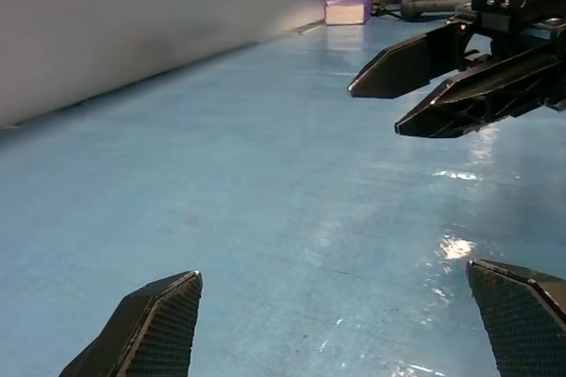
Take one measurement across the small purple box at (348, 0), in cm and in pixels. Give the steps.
Real size ≈ 10.0 cm
Edge pixels: (326, 0), (370, 0)
Apparent size = 370 - 326 = 44 px
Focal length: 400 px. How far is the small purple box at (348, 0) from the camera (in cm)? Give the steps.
Distance from the camera = focal length · real size / apparent size = 400 · 10.0 / 44 = 90.9 cm
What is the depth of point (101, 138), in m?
0.431
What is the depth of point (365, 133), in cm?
37.9
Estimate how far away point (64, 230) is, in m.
0.278
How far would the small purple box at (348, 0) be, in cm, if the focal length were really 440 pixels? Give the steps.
Distance from the camera = focal length · real size / apparent size = 440 · 10.0 / 44 = 100.0 cm
